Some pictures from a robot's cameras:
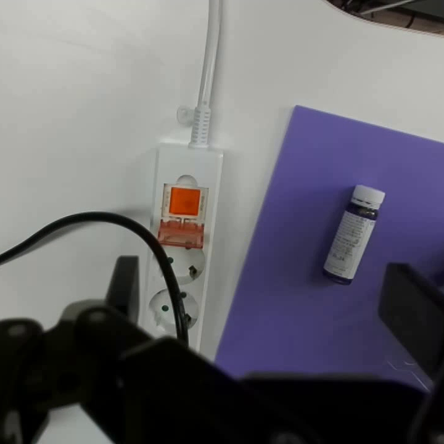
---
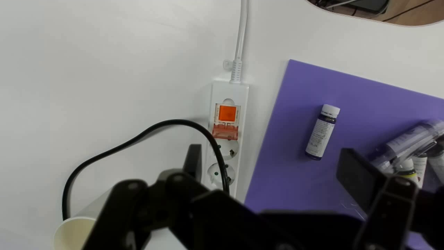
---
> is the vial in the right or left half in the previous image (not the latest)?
right
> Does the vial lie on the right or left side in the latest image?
right
